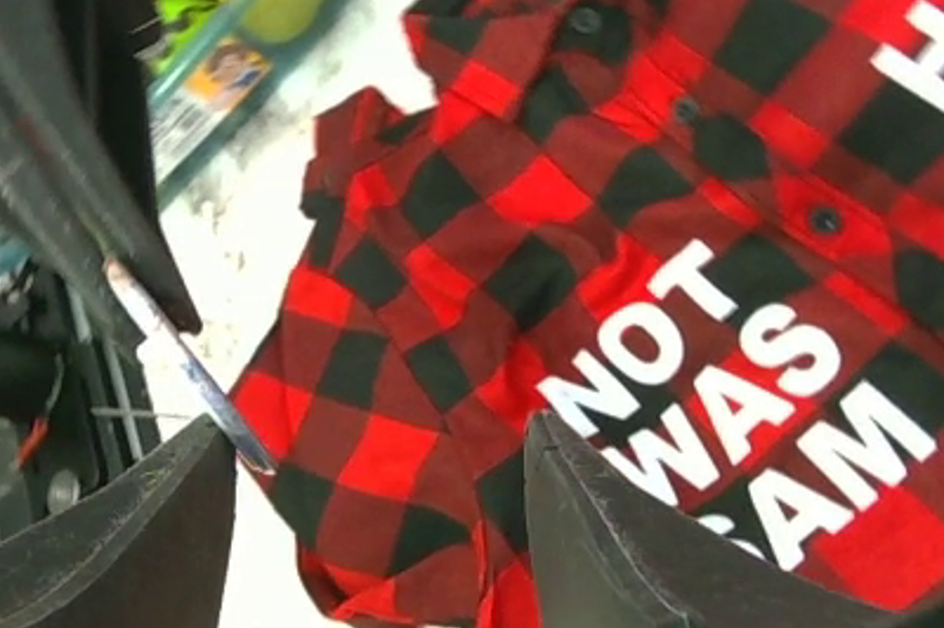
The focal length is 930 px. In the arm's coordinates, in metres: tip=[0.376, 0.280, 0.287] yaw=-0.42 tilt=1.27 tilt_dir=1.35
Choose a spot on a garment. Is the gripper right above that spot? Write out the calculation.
Garment: pixel (775, 190)
Spot straight below the gripper: (760, 552)
Error right in the picture ~ 0.029 m
Error up in the picture ~ 0.137 m
Picture right, in the arm's axes = (cos(yaw), sin(yaw)) = (cos(-0.42), sin(-0.42)) = (0.913, -0.408)
Picture up, in the arm's axes = (-sin(yaw), cos(yaw)) = (0.408, 0.913)
Move = error right * picture right + error up * picture up = 0.029 * (0.913, -0.408) + 0.137 * (0.408, 0.913) = (0.082, 0.113) m
New position = tip + move = (0.376, 0.280) + (0.082, 0.113) = (0.458, 0.393) m
Distance to move = sqrt(0.082**2 + 0.113**2) = 0.140 m
Lined up (within 0.02 m)? 0.140 >= 0.02, so no
